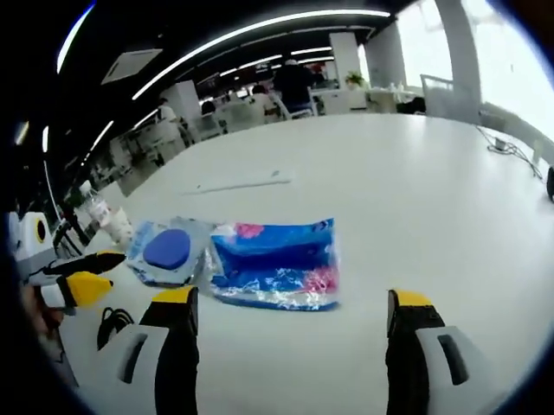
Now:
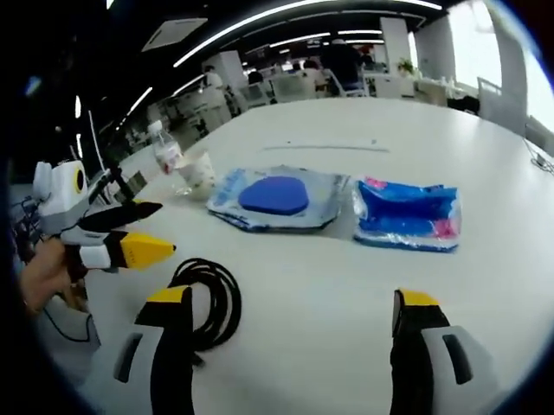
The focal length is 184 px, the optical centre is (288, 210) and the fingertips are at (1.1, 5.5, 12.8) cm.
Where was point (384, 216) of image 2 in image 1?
[246, 270]
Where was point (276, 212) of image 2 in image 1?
[163, 266]
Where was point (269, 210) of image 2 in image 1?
[159, 265]
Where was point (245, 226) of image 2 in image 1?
[143, 280]
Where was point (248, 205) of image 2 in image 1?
[148, 259]
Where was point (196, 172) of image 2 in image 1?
[114, 229]
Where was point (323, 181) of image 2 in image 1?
[205, 230]
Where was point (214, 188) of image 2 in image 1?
[130, 242]
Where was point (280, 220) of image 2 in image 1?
[165, 274]
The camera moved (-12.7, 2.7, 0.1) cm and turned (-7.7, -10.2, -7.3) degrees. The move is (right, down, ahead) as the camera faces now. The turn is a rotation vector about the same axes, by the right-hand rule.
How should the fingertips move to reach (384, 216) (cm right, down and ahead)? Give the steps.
Same point in image 1: (246, 270)
Lens distortion: too large to triangulate
Depth: about 18.9 cm
Right of the camera: about 11.0 cm
Down from the camera: about 0.7 cm
From the fingertips = (right, down, depth) - fingertips = (11.0, 0.7, 18.9) - (1.1, 5.5, 12.8) = (9.9, -4.8, 6.1) cm
Is that point where the fingertips would close? no
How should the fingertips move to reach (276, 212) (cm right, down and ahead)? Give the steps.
Same point in image 1: (163, 266)
Lens distortion: too large to triangulate
Depth: about 24.1 cm
Right of the camera = (x - centre x) * depth / focal length = (276 - 288) * 24.1 / 184 = -1.6 cm
Down from the camera = (y - centre y) * depth / focal length = (212 - 210) * 24.1 / 184 = 0.3 cm
From the fingertips = (right, down, depth) - fingertips = (-1.6, 0.3, 24.1) - (1.1, 5.5, 12.8) = (-2.7, -5.2, 11.3) cm
Is that point where the fingertips would close? no
